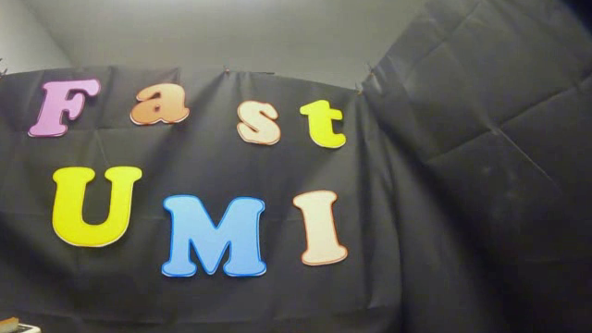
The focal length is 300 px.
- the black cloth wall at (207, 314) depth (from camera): 0.739 meters
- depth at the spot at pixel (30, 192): 0.754 meters
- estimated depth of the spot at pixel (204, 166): 0.968 meters
